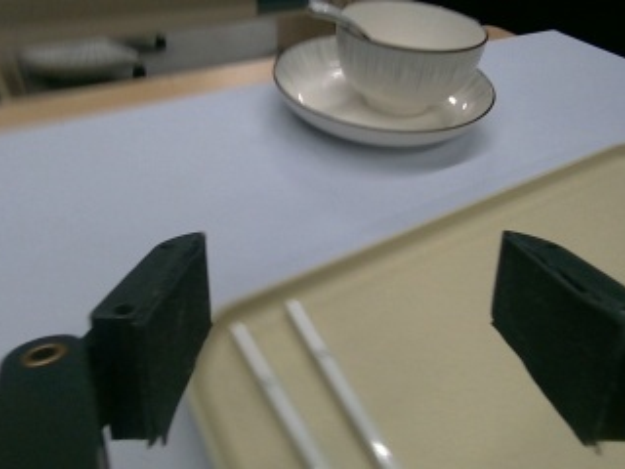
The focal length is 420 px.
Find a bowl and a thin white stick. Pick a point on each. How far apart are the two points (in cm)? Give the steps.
Bowl: at (409, 67), depth ~ 28.7 cm
Thin white stick: at (368, 432), depth ~ 16.4 cm
Difference across the image ~ 19.6 cm
Depth difference = 28.7 - 16.4 = 12.3 cm
Total distance = sqrt(difference across the image**2 + depth difference**2) = sqrt(19.6**2 + 12.3**2) = 23.1 cm
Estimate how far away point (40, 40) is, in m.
1.131
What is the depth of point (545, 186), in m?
0.286
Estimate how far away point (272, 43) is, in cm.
207.1
